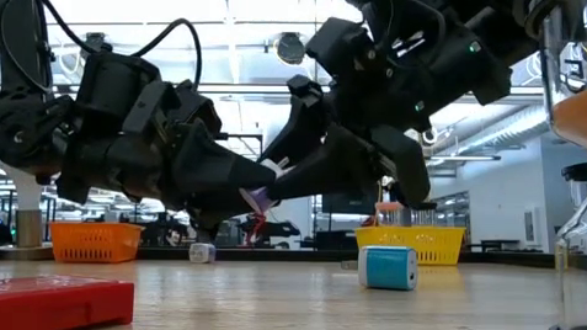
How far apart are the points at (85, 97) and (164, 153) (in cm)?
13.7
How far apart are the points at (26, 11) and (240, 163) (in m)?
0.271
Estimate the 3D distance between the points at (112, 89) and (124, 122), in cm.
12.2
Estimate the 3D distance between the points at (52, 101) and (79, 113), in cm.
3.2
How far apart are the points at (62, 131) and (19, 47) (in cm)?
8.6
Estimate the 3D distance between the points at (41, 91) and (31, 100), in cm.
1.5
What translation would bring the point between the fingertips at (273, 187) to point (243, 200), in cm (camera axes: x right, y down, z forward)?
-2.6, 1.0, 2.1
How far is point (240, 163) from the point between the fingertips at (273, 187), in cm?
3.5
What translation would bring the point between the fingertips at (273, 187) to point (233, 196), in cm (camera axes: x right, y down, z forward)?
-3.5, 0.7, 2.8
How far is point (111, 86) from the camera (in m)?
0.383
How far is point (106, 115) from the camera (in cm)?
38.9
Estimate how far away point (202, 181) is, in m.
0.315
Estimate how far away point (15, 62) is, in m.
0.387
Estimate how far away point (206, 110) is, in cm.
38.5
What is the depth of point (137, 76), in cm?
39.2
